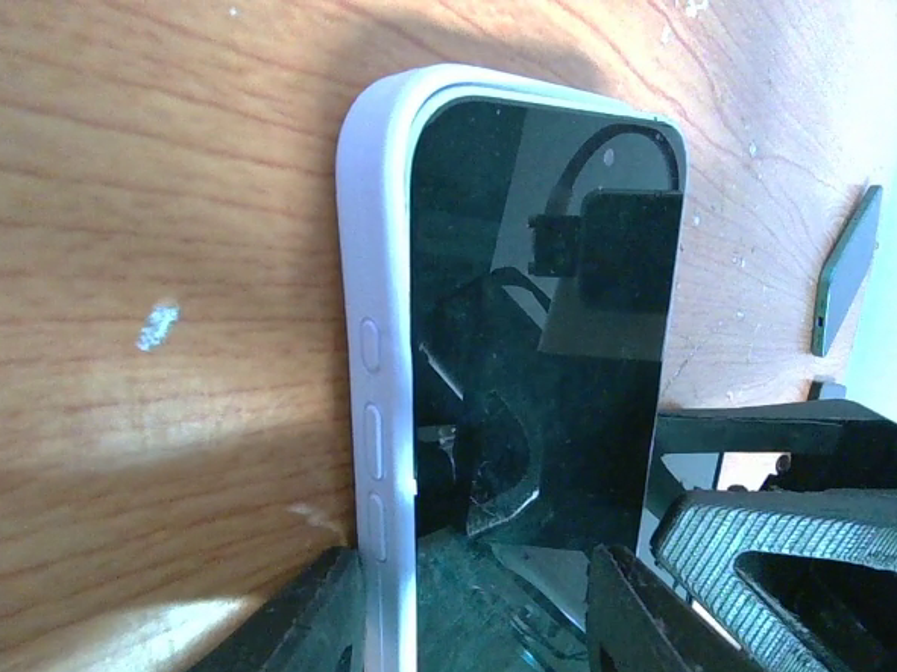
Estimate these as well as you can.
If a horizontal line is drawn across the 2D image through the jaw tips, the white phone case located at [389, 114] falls above it.
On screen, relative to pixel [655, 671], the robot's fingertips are higher.
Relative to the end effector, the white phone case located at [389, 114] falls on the left.
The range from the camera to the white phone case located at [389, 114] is 7.1 centimeters.
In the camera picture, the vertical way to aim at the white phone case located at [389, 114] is up.
